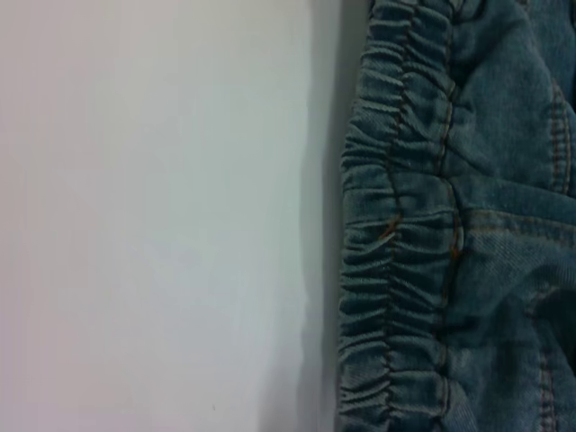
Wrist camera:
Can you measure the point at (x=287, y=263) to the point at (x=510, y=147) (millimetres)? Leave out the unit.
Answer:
126
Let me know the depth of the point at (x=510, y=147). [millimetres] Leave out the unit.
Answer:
262
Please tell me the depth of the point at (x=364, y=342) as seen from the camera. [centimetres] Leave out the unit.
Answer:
22.4
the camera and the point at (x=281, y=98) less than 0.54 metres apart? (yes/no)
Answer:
yes
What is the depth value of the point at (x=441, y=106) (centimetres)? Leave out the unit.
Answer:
24.2
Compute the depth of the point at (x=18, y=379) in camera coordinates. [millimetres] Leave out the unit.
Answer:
172
